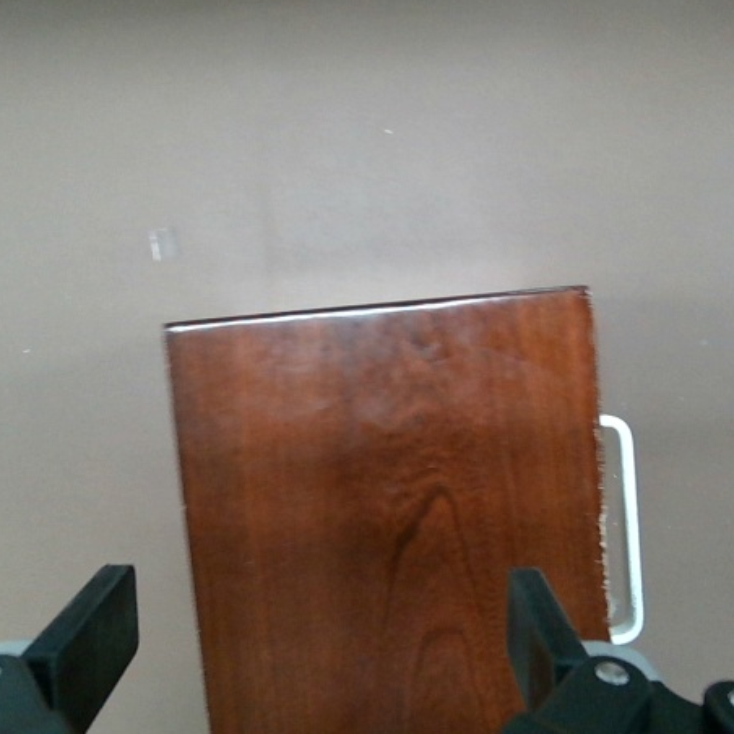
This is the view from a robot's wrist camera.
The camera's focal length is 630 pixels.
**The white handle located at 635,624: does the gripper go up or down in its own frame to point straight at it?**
It's down in the gripper's frame.

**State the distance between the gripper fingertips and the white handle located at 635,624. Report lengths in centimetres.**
41.2cm from the fingertips.

